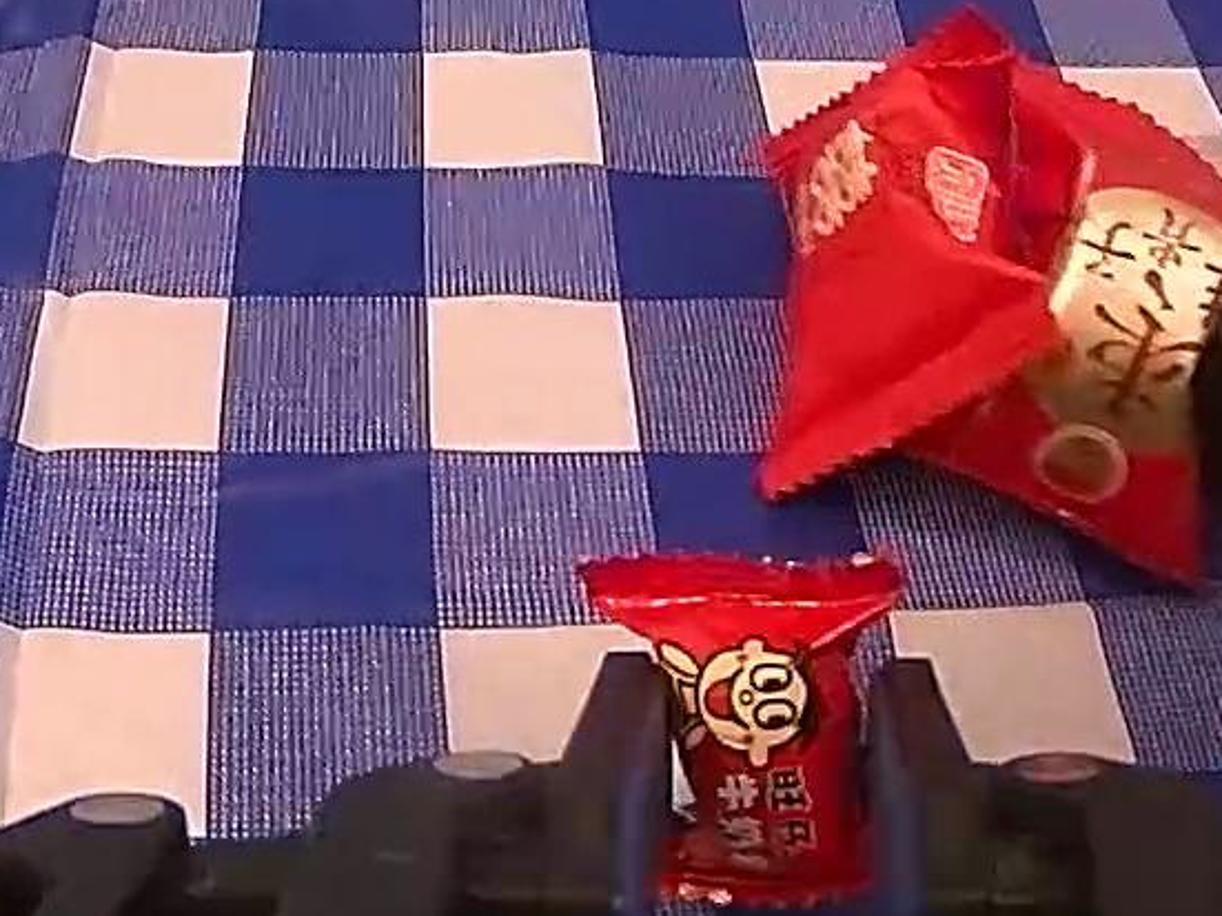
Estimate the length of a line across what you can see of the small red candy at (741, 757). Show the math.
Actual size ≈ 3.3 cm
Edge pixels: (741, 560), (741, 908)
Size in pixels = 908 - 560 = 348 px
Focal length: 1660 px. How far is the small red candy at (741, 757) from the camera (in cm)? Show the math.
Distance = focal length * actual size / size in pixels = 1660 * 3.3 / 348 = 15.7 cm
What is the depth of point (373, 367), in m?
0.222
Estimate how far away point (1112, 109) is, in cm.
22.7
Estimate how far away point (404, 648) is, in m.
0.194
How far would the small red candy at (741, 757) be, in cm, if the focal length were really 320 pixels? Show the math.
Distance = focal length * actual size / size in pixels = 320 * 3.3 / 348 = 3.0 cm
